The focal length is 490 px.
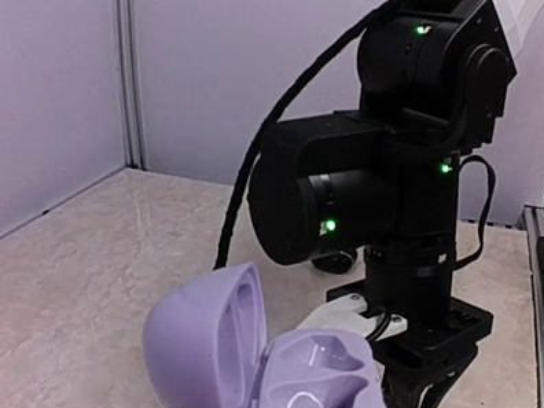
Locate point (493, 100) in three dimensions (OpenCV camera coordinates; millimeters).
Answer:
(118, -54, 237)

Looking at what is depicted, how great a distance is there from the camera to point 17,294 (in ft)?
1.72

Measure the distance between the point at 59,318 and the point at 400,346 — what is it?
14.97 inches

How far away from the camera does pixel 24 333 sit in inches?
18.19

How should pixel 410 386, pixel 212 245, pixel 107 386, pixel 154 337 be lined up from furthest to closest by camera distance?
pixel 212 245 > pixel 107 386 > pixel 410 386 > pixel 154 337

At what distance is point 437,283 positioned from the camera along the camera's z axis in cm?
27.9

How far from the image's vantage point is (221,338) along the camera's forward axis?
0.07 metres

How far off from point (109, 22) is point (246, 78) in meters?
0.29

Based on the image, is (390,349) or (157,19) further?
(157,19)

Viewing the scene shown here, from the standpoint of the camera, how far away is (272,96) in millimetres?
807

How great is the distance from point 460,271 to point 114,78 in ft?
2.31

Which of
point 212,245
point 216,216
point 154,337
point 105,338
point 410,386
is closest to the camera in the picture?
point 154,337

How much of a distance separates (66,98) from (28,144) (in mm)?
113

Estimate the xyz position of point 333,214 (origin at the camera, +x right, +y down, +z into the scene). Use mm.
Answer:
(28, 5, 225)

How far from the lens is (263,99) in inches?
32.19

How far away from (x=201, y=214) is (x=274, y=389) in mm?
652

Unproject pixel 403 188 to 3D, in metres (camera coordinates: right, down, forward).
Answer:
(0.068, -0.008, 0.246)

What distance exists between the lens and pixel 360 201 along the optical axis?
9.19 inches

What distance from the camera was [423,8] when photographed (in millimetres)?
251

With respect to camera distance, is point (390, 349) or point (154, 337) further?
point (390, 349)

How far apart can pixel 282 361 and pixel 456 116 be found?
185mm

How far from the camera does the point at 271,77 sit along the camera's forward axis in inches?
31.31
